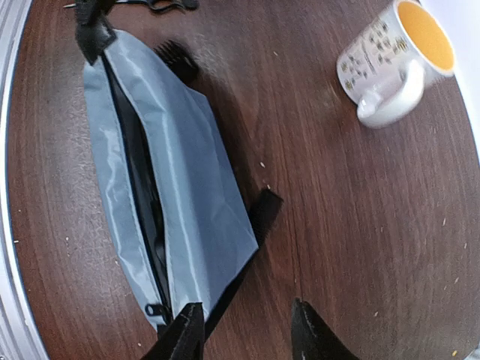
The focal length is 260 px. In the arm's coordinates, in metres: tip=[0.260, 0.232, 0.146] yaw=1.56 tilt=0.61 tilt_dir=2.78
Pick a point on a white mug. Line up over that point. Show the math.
White mug: pixel (402, 54)
Where the gripper would land: (224, 279)
Offset right in the image ≈ 0.148 m
Offset up in the image ≈ 0.172 m
Image right, in the arm's axes = (cos(yaw), sin(yaw)) = (cos(1.56), sin(1.56)) = (0.011, 1.000)
Image up, in the arm's axes = (-sin(yaw), cos(yaw)) = (-1.000, 0.011)
Move = offset right · image right + offset up · image up = 0.148 · (0.011, 1.000) + 0.172 · (-1.000, 0.011) = (-0.170, 0.150) m
Goal = tip + move = (0.260, 0.232) + (-0.170, 0.150) = (0.090, 0.382) m
Length of the move = √((-0.170)² + 0.150²) = 0.227 m
Already lined up (within 0.02 m)? 0.227 ≥ 0.02, so no
